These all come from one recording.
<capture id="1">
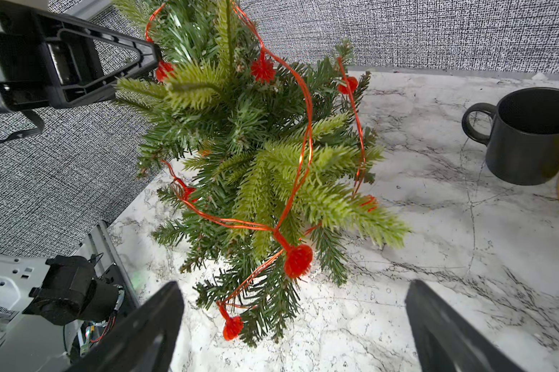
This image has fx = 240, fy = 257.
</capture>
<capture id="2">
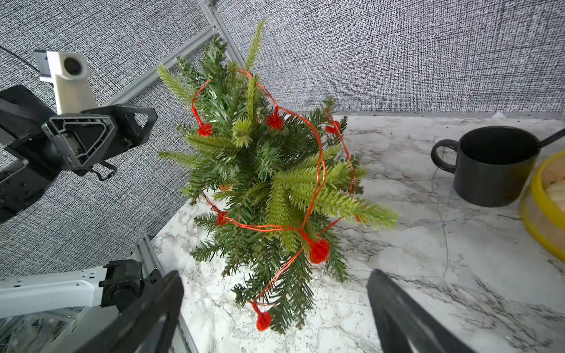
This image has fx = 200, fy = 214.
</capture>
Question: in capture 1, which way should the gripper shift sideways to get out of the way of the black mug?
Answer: left

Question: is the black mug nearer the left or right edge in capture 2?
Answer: right

